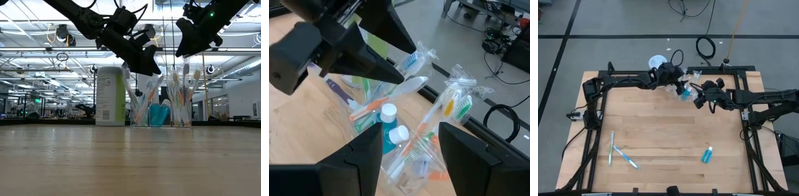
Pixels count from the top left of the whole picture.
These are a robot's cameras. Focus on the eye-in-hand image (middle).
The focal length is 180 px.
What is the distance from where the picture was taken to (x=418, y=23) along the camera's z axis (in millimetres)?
2369

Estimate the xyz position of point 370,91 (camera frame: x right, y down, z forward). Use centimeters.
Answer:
(-4.8, -1.1, 28.4)

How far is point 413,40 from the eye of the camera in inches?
82.70

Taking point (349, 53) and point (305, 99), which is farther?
point (305, 99)

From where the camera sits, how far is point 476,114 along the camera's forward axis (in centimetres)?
152.5

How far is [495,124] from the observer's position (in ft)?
4.773

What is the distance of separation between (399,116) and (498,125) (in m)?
1.363

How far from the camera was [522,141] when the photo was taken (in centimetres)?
143.8

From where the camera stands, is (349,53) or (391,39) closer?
(349,53)

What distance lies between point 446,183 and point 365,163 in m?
0.279

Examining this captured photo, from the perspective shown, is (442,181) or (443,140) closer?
(443,140)

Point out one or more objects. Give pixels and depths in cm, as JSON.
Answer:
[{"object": "cups", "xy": [393, 133], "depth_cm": 25.2}]

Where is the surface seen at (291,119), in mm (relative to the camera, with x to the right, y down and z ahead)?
(-202, 41, 320)

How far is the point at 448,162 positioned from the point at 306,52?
11.0 cm

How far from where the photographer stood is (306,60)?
113 millimetres

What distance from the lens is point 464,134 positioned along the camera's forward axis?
0.284 ft

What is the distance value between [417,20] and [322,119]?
2394 millimetres

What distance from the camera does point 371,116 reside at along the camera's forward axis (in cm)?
27.8
